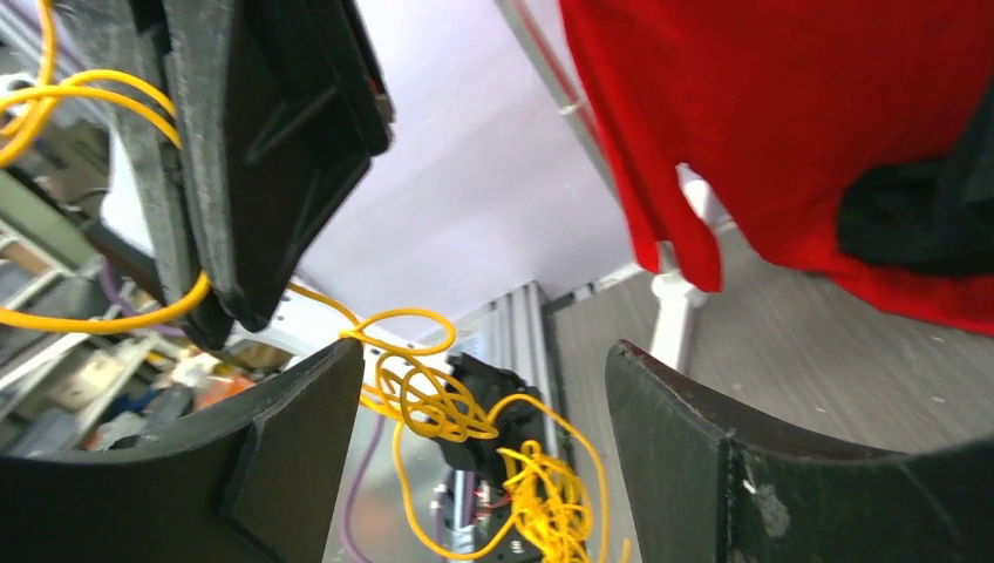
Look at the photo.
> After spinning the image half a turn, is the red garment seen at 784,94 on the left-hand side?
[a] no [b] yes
[b]
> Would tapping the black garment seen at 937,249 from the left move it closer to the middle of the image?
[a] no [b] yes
[a]
